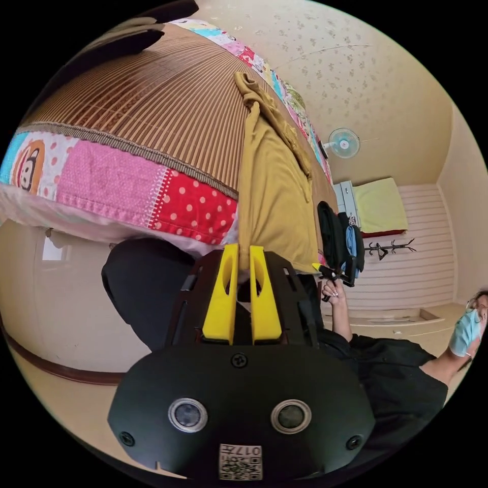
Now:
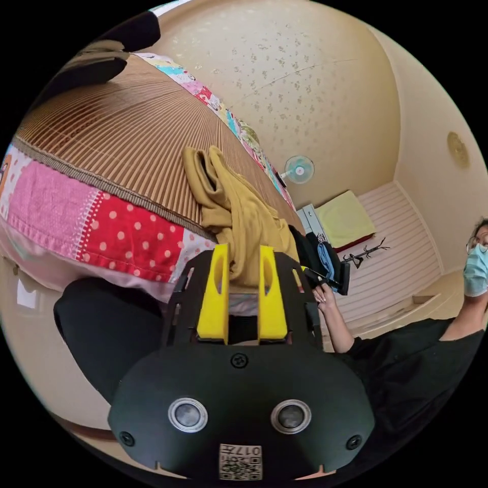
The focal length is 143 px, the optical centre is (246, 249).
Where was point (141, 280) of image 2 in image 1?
[200, 243]
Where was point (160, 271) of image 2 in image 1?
[216, 236]
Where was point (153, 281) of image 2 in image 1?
[209, 244]
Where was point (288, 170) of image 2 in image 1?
[333, 141]
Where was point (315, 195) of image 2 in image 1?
[355, 173]
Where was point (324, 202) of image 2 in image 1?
[364, 182]
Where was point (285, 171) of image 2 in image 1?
[329, 141]
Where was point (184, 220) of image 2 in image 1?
[238, 195]
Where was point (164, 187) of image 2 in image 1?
[222, 163]
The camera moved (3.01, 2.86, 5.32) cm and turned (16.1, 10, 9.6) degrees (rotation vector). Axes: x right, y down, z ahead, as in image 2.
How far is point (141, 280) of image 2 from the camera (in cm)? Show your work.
In image 1: (200, 243)
Lens distortion: too large to triangulate
Depth by eye ≈ 16.3 cm
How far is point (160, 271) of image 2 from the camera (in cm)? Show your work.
In image 1: (216, 236)
Lens distortion: too large to triangulate
Depth by eye ≈ 18.5 cm
